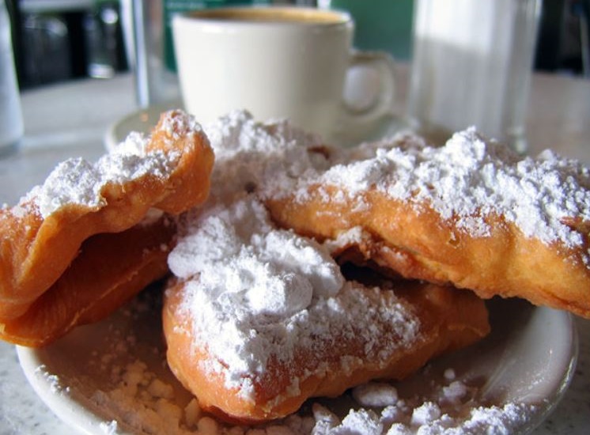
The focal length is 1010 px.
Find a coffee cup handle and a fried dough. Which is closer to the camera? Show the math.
Coffee cup handle: at (368, 88), depth: about 50.0 cm
Fried dough: at (293, 317), depth: about 29.9 cm
Comparison: 29.9 < 50.0
Closer to the camera: fried dough
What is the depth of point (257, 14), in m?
0.504
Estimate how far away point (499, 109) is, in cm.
50.0
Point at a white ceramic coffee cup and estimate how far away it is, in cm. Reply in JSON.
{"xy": [275, 66], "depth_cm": 44.5}
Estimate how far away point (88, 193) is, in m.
0.301
